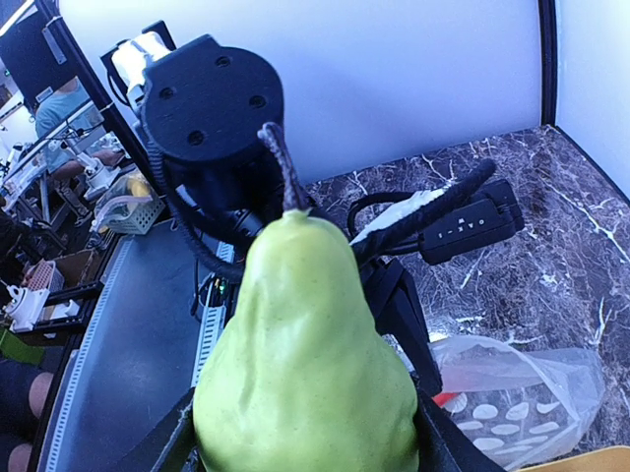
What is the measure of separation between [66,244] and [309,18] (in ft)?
11.217

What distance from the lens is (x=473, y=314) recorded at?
16.92 inches

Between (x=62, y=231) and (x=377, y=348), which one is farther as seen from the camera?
(x=62, y=231)

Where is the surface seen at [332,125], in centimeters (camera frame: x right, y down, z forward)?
(5.8, -24.5, 71.4)

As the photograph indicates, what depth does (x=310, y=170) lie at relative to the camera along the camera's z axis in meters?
0.789

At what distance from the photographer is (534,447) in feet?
0.788

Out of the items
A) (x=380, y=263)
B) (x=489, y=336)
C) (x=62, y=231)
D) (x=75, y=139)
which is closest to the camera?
(x=380, y=263)

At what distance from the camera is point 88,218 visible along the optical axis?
306.6 centimetres

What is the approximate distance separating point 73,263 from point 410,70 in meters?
1.439

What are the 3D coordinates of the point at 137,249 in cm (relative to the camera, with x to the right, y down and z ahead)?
(-46.7, 3.5, 85.6)

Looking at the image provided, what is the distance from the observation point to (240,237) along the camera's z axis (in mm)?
181

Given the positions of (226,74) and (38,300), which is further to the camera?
(38,300)

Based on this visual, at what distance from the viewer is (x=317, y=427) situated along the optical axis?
6.2cm

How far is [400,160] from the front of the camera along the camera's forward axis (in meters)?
0.731

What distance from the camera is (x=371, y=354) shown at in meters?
0.072

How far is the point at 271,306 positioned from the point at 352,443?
0.114ft

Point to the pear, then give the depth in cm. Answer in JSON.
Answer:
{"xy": [305, 364], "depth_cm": 6.6}

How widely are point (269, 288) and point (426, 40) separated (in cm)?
70.3
